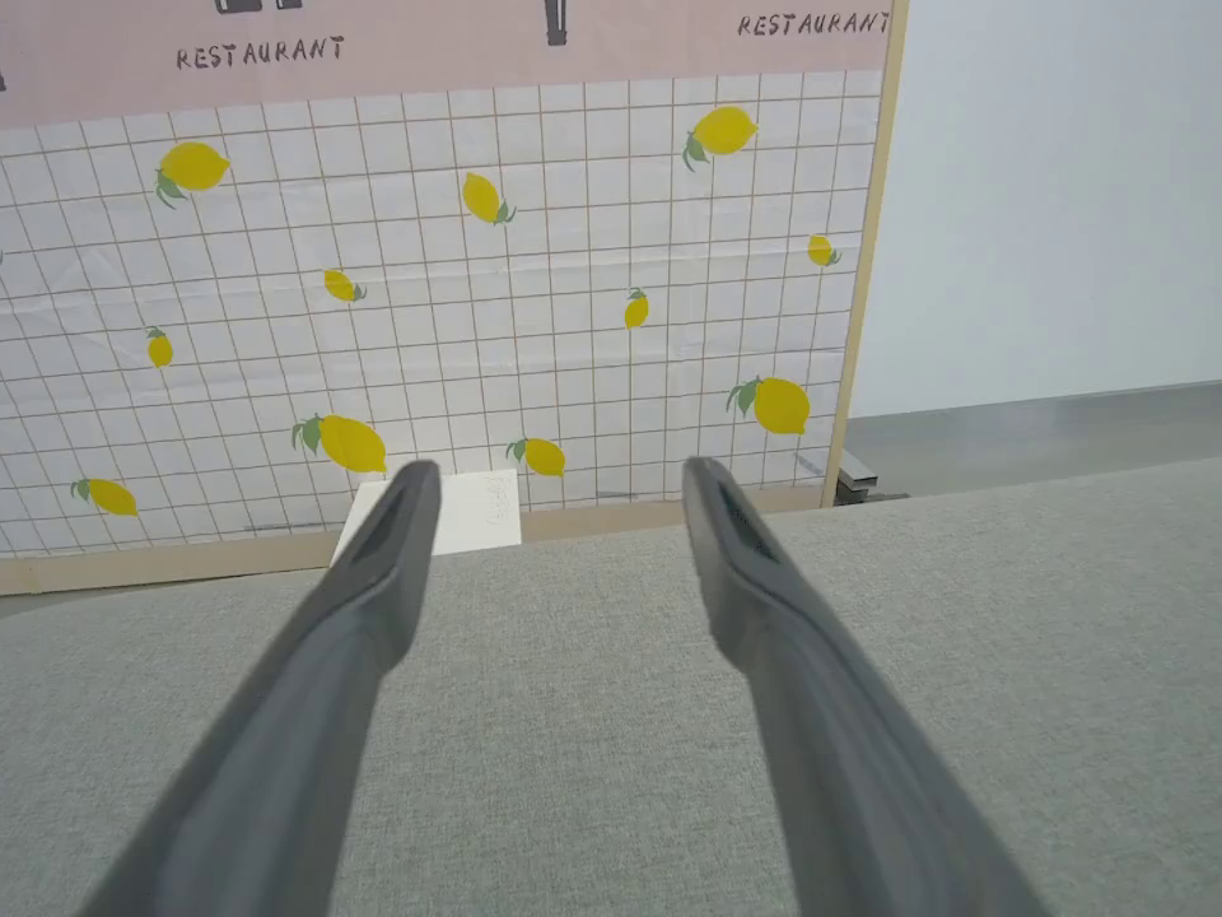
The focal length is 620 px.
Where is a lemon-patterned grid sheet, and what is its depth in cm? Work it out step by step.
Position in the image: (213, 307)
Endpoints: (324, 98), (357, 484)
Apparent span = √((357 - 324)² + (484 - 98)²) = 387 px
Real span ≈ 47.3 cm
Depth = focal length · real span / apparent span = 620 · 47.3 / 387 = 75.8 cm
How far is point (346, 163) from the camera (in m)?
0.685
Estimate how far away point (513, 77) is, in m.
0.665
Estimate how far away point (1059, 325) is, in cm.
105.9
